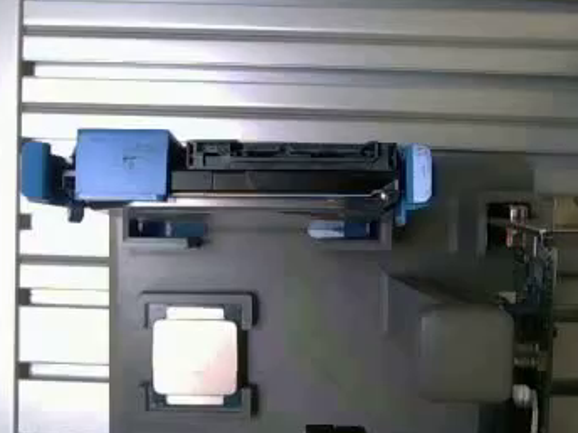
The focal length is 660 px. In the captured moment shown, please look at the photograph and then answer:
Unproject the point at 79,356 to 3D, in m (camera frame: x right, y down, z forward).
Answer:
(-0.111, 0.075, 0.346)

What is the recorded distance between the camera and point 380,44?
0.349 m

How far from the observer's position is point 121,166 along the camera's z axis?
18.7 centimetres

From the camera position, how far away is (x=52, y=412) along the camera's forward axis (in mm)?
346

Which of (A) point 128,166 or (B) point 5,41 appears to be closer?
(A) point 128,166

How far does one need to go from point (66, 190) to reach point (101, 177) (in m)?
0.020

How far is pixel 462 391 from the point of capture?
0.657 ft

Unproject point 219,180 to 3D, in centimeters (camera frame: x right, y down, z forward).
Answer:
(-2.0, -1.0, 19.2)

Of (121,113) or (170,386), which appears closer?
(170,386)

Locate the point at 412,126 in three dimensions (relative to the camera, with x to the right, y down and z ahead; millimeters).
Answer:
(64, -46, 347)

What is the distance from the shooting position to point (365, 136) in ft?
1.142

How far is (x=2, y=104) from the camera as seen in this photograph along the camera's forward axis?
13.81 inches

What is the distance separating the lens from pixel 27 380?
0.347 meters

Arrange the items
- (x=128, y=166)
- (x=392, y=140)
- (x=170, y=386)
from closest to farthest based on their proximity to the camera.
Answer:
(x=128, y=166)
(x=170, y=386)
(x=392, y=140)

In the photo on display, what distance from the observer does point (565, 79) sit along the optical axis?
1.137 ft

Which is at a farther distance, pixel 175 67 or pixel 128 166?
pixel 175 67

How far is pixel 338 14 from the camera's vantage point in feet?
1.147

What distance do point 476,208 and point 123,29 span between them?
206 mm

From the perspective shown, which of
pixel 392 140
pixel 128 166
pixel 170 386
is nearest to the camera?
pixel 128 166

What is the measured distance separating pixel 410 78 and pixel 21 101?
0.672 feet

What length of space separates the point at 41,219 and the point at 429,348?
0.763ft

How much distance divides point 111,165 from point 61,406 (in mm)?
209

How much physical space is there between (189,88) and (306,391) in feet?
0.556
